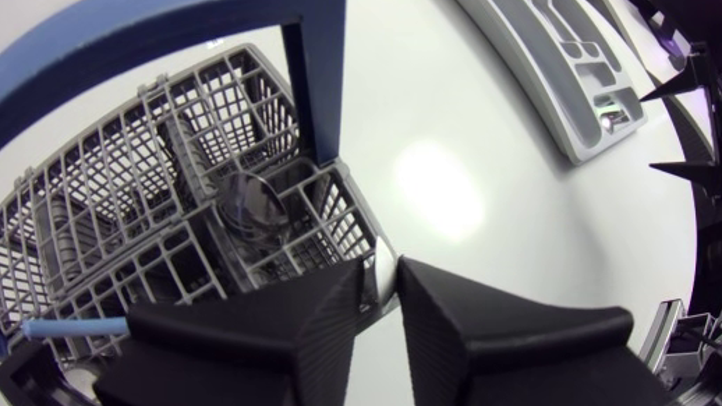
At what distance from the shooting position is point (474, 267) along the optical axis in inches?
10.12

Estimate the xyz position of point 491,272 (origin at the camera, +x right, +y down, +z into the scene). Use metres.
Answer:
(0.114, 0.063, 0.259)

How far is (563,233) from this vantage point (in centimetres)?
28.6

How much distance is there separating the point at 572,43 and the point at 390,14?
0.274 metres

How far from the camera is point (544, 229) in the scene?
0.282 meters

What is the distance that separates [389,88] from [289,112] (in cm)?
18.2

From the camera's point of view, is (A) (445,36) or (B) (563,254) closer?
(B) (563,254)

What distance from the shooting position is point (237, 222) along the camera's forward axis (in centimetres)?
11.0

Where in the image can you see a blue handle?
(226, 13)

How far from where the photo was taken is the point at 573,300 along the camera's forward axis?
10.40 inches

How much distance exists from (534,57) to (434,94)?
0.639ft

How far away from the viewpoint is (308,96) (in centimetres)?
8.4

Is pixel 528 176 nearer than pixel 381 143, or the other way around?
pixel 381 143

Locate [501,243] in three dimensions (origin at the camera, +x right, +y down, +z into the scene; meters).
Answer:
(0.128, 0.039, 0.269)

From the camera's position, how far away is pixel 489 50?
0.348 meters

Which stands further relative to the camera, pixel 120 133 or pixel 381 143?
pixel 381 143

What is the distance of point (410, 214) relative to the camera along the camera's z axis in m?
0.261

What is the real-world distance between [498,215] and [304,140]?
22.2 cm

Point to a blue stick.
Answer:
(73,329)

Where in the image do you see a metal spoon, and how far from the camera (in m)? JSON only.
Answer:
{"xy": [248, 208], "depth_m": 0.109}
